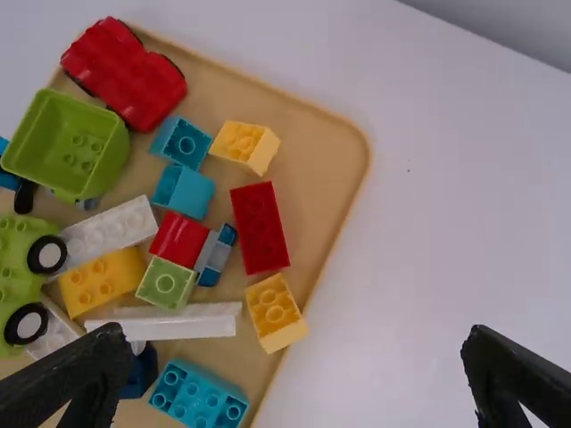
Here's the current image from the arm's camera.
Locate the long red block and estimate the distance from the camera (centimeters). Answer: (259, 227), 25.5 centimeters
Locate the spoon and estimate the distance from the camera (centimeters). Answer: I can't spot any spoon.
